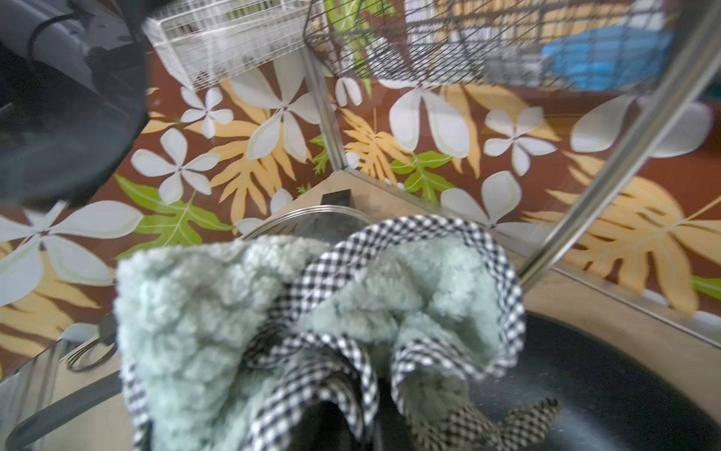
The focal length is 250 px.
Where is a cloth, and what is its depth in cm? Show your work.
Position in the image: (246, 327)
Edge pixels: (118, 333), (523, 333)
Size in pixels = 523 − 118 = 405 px
True size ≈ 9.2 cm
Distance from the camera = focal length × true size ÷ size in pixels = 250 × 9.2 ÷ 405 = 5.7 cm
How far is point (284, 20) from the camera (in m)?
0.418
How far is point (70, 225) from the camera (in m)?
0.460
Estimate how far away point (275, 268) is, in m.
0.064
